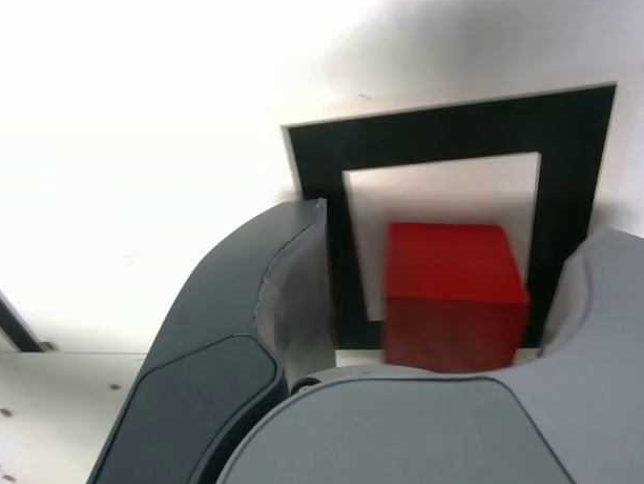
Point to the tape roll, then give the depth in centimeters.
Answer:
not visible
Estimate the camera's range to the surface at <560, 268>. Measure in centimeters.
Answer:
14.9
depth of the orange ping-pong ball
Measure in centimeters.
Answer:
not in view
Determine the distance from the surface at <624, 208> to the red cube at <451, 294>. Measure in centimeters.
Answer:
6.9
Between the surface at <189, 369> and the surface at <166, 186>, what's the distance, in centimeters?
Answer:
10.2
